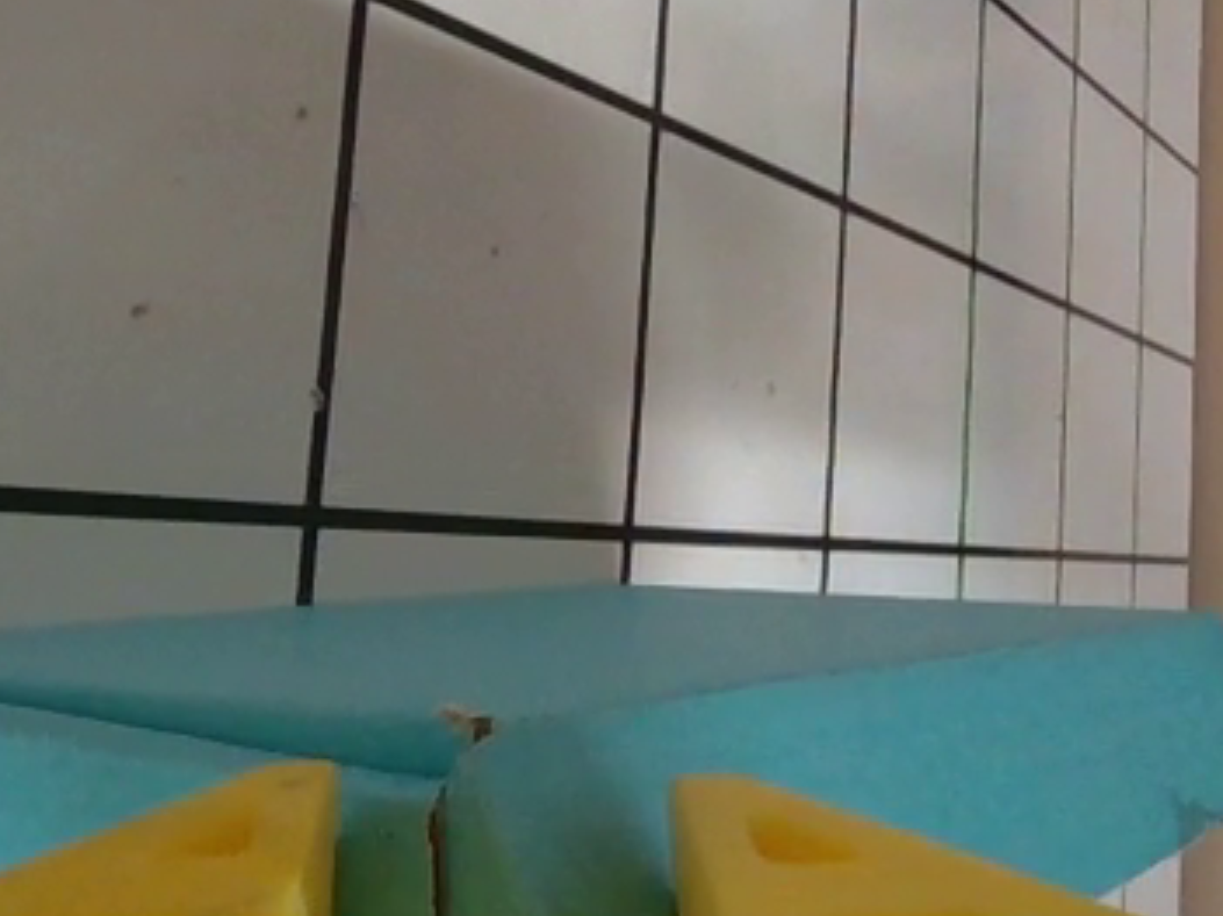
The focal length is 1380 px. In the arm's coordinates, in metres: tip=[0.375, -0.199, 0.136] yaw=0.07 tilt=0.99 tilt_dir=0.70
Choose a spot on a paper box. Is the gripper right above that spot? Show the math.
Paper box: at (761, 691)
Where the gripper would land: (495, 836)
Offset right in the image ≈ 0.032 m
Offset up in the image ≈ 0.005 m
Image right, in the arm's axes = (cos(yaw), sin(yaw)) = (cos(0.07), sin(0.07)) = (0.998, 0.070)
Image up, in the arm's axes = (-sin(yaw), cos(yaw)) = (-0.070, 0.998)
Move = offset right × image right + offset up × image up = 0.032 × (0.998, 0.070) + 0.005 × (-0.070, 0.998) = (0.032, 0.007) m
Goal = tip + move = (0.375, -0.199) + (0.032, 0.007) = (0.407, -0.192) m
Distance to move = √(0.032² + 0.007²) = 0.033 m
Lined up (within 0.02 m)? 0.033 ≥ 0.02, so no
